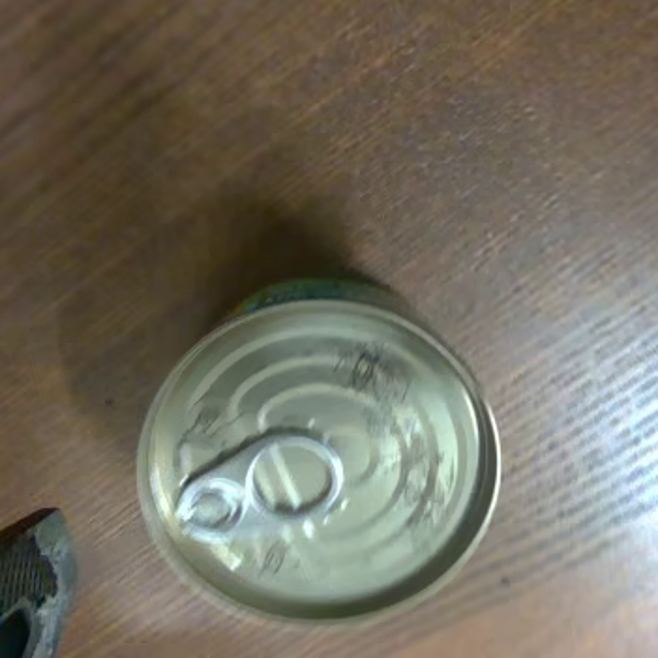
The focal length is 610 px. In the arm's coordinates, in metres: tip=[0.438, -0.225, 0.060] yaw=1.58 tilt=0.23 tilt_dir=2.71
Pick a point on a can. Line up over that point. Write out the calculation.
Can: pixel (317, 458)
Going straight down, the gripper lands at: (368, 447)
Offset right in the picture ~ -0.010 m
Offset up in the picture ~ -0.002 m
Picture right, in the arm's axes = (cos(yaw), sin(yaw)) = (cos(1.58), sin(1.58)) = (-0.009, 1.000)
Picture up, in the arm's axes = (-sin(yaw), cos(yaw)) = (-1.000, -0.009)
Move = offset right * picture right + offset up * picture up = -0.010 * (-0.009, 1.000) + (-0.002) * (-1.000, -0.009) = (0.002, -0.010) m
Goal = tip + move = (0.438, -0.225) + (0.002, -0.010) = (0.440, -0.235) m
Length of the move = sqrt(0.002**2 + (-0.010)**2) = 0.010 m
Lined up before moving (within 0.02 m)? 0.010 < 0.02, so yes
